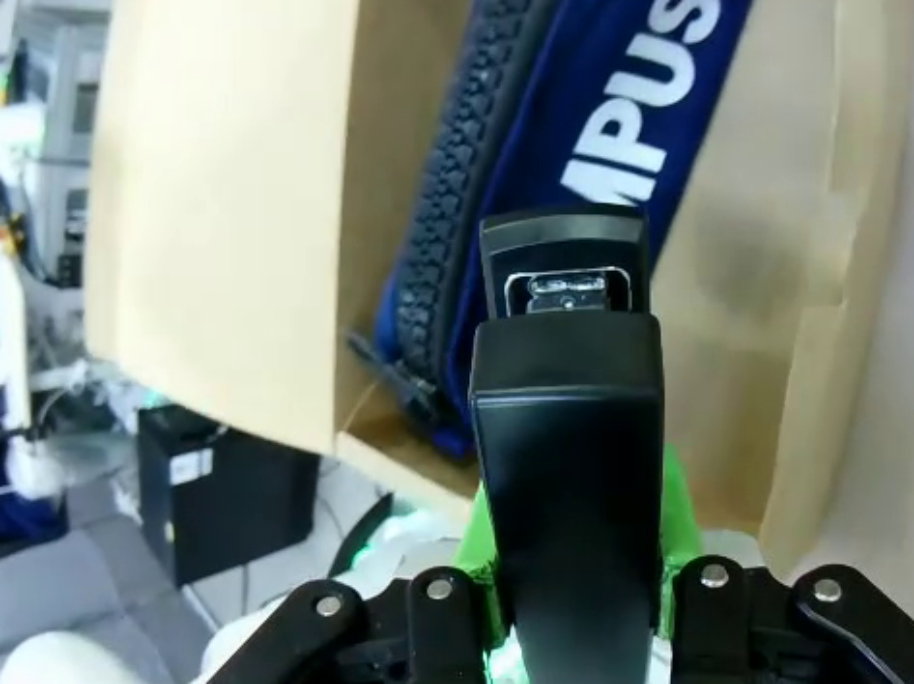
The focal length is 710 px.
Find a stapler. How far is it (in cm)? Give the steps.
Position in the image: (567, 424)
Edges: (482, 458), (661, 458)
Apparent size = 661 - 482 = 179 px
Actual size ≈ 2.6 cm
Distance = focal length * actual size / apparent size = 710 * 2.6 / 179 = 10.3 cm
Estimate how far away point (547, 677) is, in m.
0.131
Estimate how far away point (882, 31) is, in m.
0.155
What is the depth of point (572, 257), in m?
0.130
